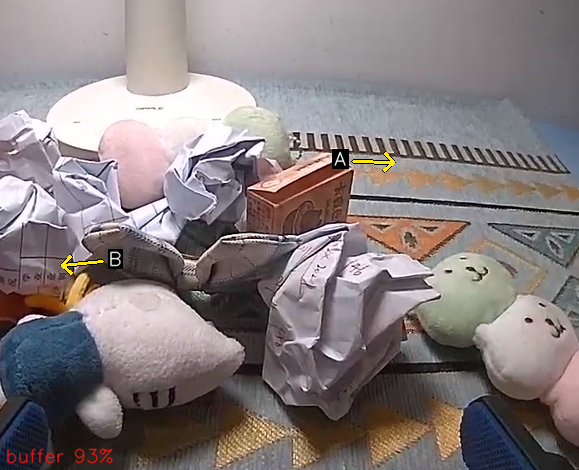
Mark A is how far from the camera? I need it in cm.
33.8 centimeters.
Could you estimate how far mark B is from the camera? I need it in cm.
17.5 centimeters.
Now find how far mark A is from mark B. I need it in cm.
23.7 centimeters.
